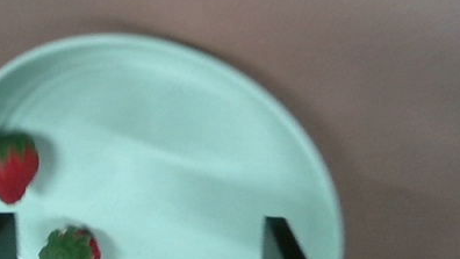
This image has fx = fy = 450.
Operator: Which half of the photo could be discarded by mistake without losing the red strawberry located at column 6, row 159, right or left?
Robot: right
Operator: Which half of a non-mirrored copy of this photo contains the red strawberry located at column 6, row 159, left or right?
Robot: left
